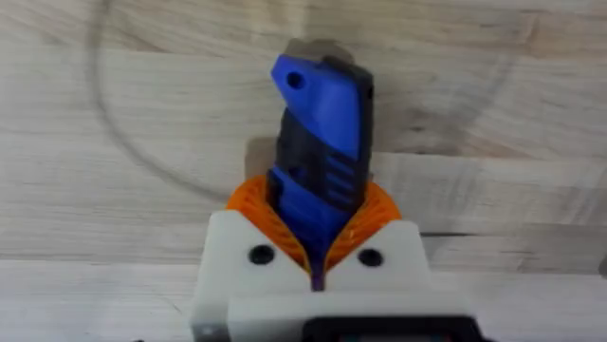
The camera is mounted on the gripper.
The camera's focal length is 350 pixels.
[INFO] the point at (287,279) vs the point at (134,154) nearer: point at (287,279)
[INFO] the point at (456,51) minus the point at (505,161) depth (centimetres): -3.3
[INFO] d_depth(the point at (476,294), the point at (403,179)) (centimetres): 5.5
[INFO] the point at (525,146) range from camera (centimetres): 19.7
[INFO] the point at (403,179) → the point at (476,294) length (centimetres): 12.5
